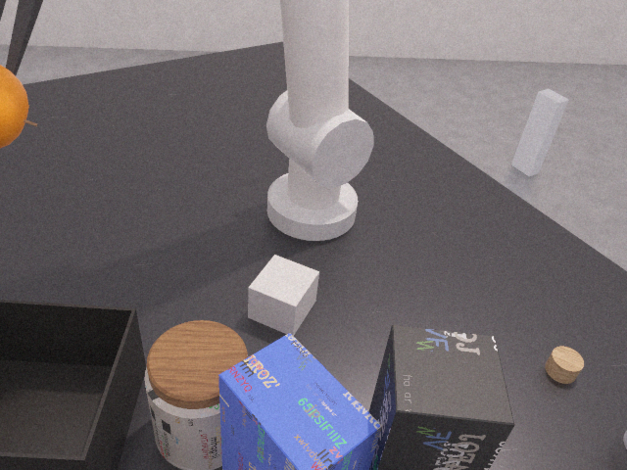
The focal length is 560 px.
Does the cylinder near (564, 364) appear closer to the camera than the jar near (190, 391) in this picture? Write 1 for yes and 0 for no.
0
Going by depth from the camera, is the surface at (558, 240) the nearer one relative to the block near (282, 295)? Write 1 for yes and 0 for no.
0
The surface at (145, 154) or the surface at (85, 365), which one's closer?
the surface at (85, 365)
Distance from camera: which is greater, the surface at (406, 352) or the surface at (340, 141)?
the surface at (340, 141)
